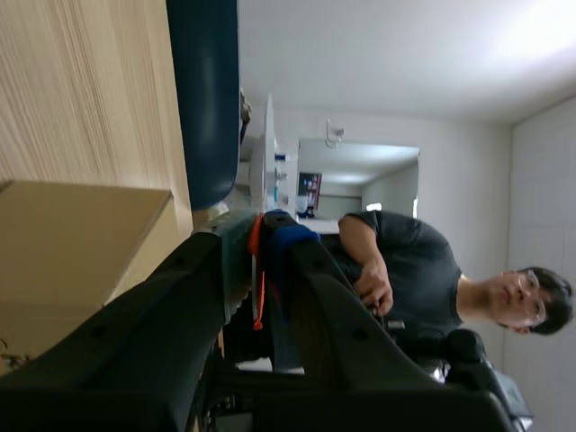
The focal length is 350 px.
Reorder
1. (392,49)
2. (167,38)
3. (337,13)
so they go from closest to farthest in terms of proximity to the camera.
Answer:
(167,38) < (337,13) < (392,49)

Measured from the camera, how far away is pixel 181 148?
1.770 ft

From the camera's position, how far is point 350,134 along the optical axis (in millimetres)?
2566

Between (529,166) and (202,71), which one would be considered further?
(529,166)

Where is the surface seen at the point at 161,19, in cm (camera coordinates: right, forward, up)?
(-16.5, 43.3, 24.2)

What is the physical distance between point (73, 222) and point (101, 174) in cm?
14.9

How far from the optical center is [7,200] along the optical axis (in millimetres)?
206

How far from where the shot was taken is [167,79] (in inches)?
18.46

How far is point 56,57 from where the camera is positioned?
254 millimetres

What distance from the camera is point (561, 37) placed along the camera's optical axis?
147.0 centimetres

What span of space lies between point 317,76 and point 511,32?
0.975m

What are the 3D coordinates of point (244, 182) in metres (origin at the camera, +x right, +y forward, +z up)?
(-0.332, 2.367, 0.212)

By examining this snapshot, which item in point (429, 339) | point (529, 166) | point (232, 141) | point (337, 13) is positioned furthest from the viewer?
point (529, 166)

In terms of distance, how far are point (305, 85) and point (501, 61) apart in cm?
106.3

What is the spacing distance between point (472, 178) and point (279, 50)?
1.624 m

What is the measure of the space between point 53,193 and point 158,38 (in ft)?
0.977

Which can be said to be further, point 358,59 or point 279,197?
point 279,197

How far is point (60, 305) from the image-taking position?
0.149m

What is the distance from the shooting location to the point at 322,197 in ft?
10.151

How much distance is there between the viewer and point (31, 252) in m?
0.173

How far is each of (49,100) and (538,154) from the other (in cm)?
262.1

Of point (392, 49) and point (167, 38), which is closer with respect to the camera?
point (167, 38)

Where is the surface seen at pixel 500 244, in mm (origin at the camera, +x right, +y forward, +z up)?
(1457, 2456, -215)
